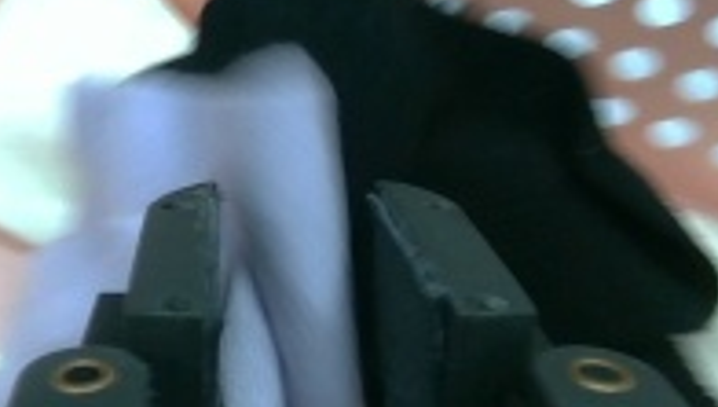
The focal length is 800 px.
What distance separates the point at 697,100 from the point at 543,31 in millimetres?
38

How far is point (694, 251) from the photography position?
18.0 cm

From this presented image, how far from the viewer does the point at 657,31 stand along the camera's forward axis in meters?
0.187

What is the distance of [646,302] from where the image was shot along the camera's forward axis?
0.572ft

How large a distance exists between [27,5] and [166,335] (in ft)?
0.525

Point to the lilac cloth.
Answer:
(283, 192)

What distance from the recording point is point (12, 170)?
187 millimetres

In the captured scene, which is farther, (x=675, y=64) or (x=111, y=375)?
(x=675, y=64)

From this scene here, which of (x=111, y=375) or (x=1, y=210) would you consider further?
(x=1, y=210)

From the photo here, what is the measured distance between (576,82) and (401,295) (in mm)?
118

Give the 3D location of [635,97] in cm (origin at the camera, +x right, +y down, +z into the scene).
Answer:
(6.4, -2.5, 20.0)

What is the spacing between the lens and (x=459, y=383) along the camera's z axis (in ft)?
0.262

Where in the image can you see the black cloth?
(500, 141)

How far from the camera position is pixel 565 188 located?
0.599 feet

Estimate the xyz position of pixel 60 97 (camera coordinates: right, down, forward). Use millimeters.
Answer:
(-75, -27, 191)

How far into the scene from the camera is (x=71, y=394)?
65 mm

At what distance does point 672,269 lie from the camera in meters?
0.180
